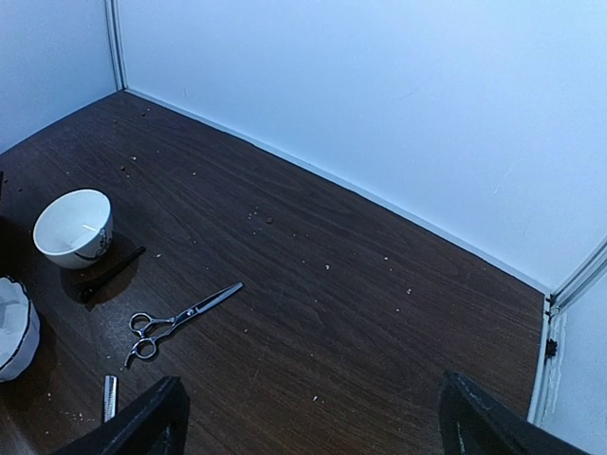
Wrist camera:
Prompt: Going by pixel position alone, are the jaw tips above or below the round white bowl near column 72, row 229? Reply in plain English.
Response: In the image, the jaw tips are below the round white bowl near column 72, row 229.

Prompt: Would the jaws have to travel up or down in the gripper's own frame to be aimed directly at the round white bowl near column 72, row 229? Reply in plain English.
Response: In gripper coordinates, the vertical direction toward the round white bowl near column 72, row 229 is down.

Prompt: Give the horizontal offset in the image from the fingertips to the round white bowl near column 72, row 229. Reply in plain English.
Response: Roughly 34 cm to the left for the round white bowl near column 72, row 229.

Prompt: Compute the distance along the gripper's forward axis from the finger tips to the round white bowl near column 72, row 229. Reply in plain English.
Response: Looks like 28 cm.

